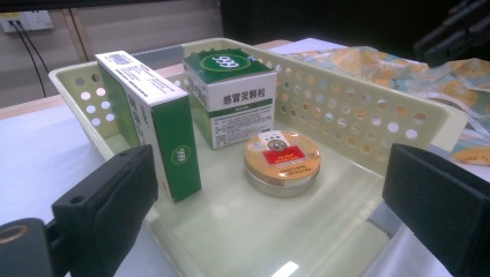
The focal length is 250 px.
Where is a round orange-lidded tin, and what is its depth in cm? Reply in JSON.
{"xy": [283, 158], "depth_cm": 22.5}
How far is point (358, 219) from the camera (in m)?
0.201
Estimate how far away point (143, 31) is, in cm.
142.3
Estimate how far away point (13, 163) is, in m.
0.251
